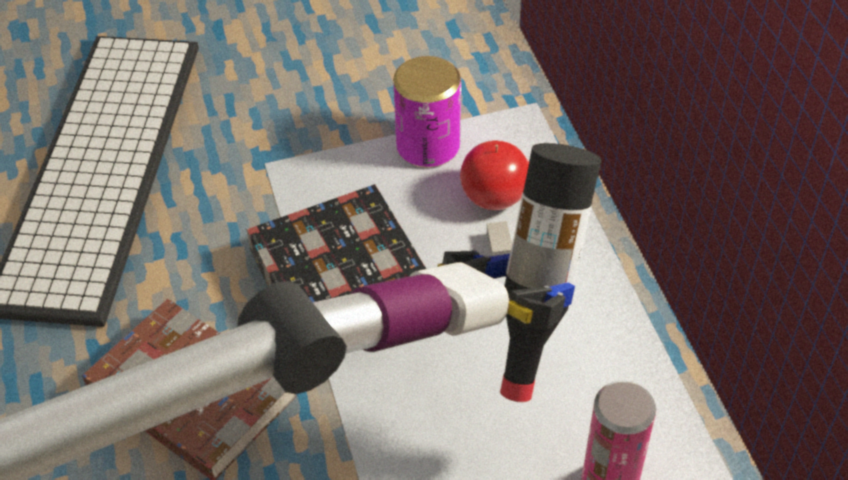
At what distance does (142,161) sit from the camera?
55.09 inches

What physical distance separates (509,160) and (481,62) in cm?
24.6

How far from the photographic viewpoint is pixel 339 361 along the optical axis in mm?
894

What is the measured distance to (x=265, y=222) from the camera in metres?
1.309

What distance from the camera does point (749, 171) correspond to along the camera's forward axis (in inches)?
61.77

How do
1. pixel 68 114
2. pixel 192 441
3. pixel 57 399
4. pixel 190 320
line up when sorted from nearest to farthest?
pixel 57 399 → pixel 192 441 → pixel 190 320 → pixel 68 114

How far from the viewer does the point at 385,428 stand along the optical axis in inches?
46.72

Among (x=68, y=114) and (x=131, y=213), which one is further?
(x=68, y=114)

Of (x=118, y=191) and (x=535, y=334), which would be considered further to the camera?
(x=118, y=191)

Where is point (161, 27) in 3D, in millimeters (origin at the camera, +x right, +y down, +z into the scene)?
(-336, -272, 1576)

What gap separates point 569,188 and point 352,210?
35.4 centimetres

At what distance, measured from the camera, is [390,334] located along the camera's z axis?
92.8 cm

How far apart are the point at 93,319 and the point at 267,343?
0.461 meters

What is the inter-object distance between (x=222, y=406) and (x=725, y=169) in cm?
79.1

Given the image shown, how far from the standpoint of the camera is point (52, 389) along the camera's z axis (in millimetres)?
1223

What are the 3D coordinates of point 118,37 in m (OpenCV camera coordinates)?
(-0.382, -0.253, 1.543)

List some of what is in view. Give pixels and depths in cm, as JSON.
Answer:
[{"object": "bottle", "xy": [546, 247], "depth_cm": 104.2}]

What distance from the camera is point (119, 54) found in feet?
4.980
